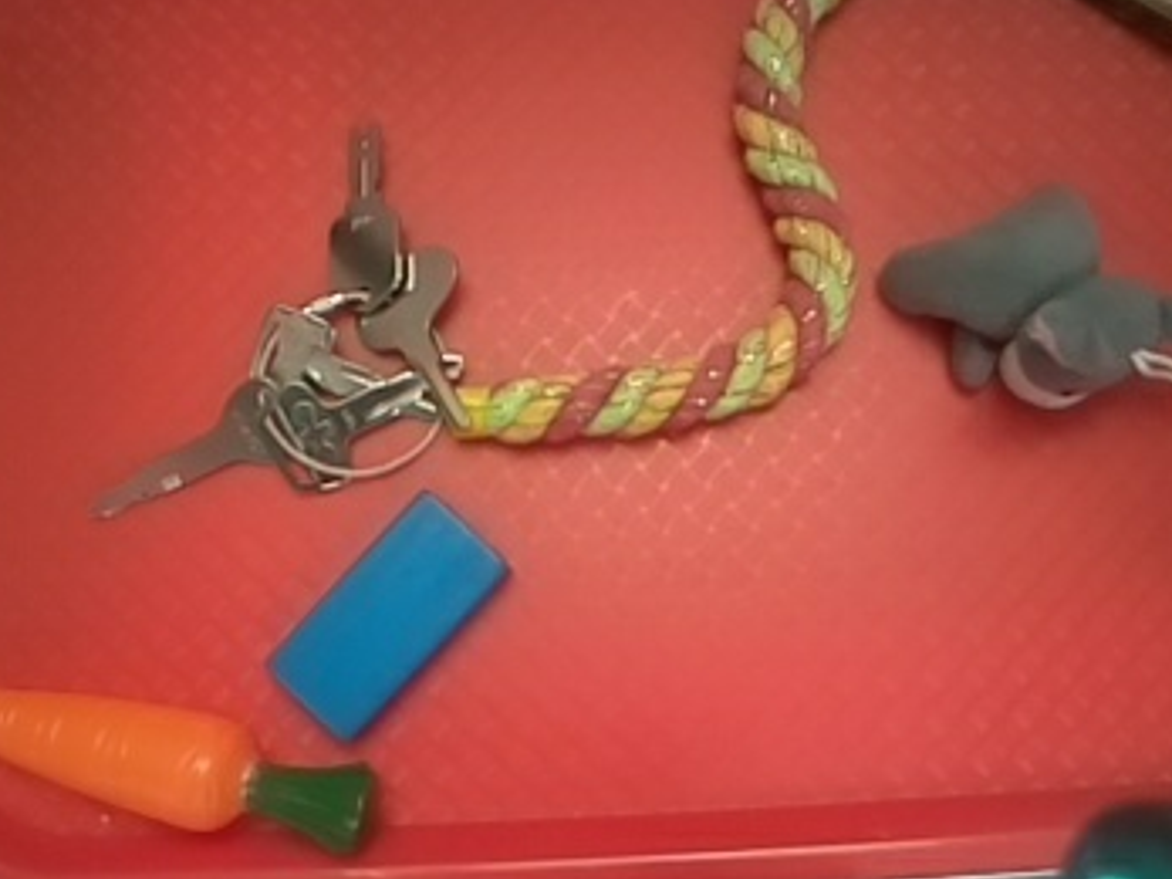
If your eyes travel up the frame, which of the carrot or the blue block at (390, 616) is the final one they meet?
The blue block.
Mirror this picture across its vertical midline: is the blue block at (390, 616) now right or left of centre?
Right.
If this photo were cropped to just its right half, would most of the carrot survive the crop?
No.
A list of the two items meant to run from right to left was accidentally written left to right. Which item heads that mistaken list, the carrot or the blue block at (390, 616)?
The carrot.
